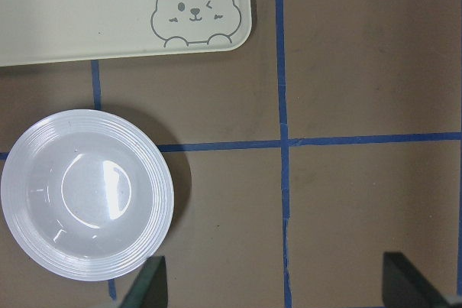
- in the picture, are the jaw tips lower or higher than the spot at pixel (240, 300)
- higher
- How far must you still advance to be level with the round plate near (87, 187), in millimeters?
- 313 millimeters
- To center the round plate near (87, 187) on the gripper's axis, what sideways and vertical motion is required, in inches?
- left by 8.9 inches / down by 1.9 inches
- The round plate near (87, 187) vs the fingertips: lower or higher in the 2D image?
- higher
